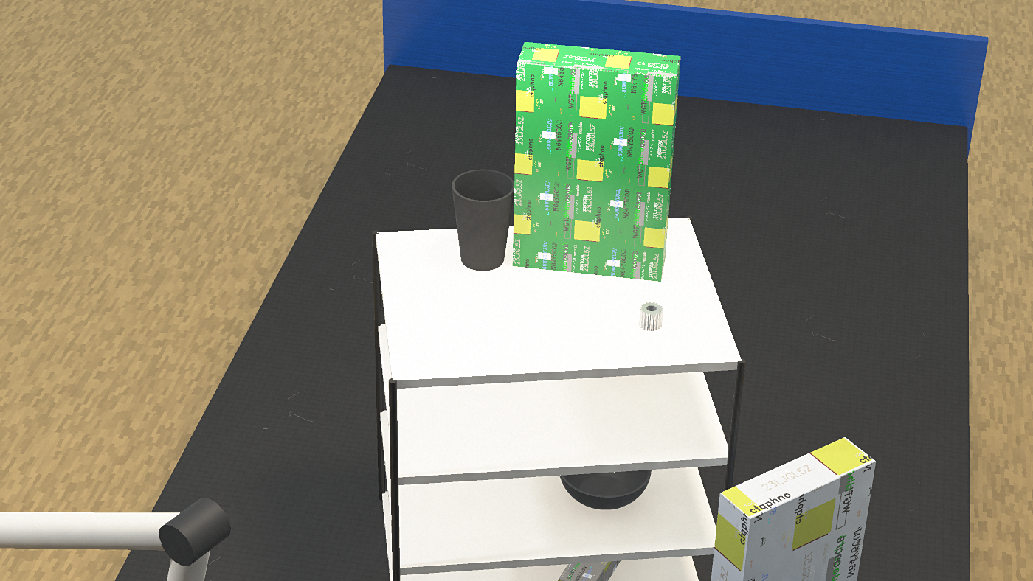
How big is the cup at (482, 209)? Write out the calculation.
Real size ~ 12.3 cm
Edges: (482, 169), (482, 270)
Size in pixels = 270 - 169 = 101 px
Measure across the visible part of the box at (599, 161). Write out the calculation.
Real size ~ 18.4 cm
Edges: (515, 155), (671, 167)
Size in pixels = sqrt((671 - 515)**2 + (167 - 155)**2) = 156 px
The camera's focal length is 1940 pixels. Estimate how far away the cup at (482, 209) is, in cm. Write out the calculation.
Distance from the camera = focal length * real size / size in pixels = 1940 * 12.3 / 101 = 236.3 cm
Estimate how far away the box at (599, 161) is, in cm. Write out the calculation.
Distance from the camera = focal length * real size / size in pixels = 1940 * 18.4 / 156 = 228.8 cm
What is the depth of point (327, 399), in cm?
286.1
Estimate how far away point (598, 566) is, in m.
2.502
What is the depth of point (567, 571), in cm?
249.3
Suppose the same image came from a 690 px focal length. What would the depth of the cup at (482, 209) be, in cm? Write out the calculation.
Distance from the camera = focal length * real size / size in pixels = 690 * 12.3 / 101 = 84.0 cm
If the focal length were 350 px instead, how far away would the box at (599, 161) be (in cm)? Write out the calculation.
Distance from the camera = focal length * real size / size in pixels = 350 * 18.4 / 156 = 41.3 cm
